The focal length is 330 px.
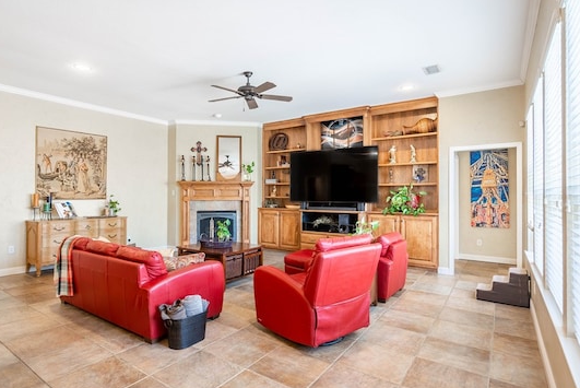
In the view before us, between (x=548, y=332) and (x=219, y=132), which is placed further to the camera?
(x=219, y=132)

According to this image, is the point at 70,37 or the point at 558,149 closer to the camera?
the point at 558,149

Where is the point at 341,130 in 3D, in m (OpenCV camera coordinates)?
(1.00, -1.25, 6.70)

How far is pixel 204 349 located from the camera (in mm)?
2726

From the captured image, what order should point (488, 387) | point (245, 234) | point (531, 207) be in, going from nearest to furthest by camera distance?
point (488, 387)
point (531, 207)
point (245, 234)

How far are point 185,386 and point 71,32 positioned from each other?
342 centimetres

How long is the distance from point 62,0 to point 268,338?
340cm

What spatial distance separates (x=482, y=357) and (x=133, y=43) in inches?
173

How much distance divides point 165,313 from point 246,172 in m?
4.87

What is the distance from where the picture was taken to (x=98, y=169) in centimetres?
597

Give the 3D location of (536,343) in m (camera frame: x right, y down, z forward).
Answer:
(2.12, 1.29, 3.03)

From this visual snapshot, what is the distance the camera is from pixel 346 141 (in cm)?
664

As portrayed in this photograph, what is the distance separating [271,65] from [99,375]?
3.65 metres

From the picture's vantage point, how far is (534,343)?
303cm

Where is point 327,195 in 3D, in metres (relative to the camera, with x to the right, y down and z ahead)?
(0.69, 0.02, 6.43)

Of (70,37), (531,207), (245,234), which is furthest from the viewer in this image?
(245,234)

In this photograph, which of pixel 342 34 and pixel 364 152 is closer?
pixel 342 34

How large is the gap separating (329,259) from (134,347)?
70.4 inches

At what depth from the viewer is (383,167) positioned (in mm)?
6369

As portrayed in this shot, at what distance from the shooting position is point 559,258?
2.33 m

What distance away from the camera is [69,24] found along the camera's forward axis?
306 centimetres

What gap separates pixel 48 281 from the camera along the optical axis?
4559 mm

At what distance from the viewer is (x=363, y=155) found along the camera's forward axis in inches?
237
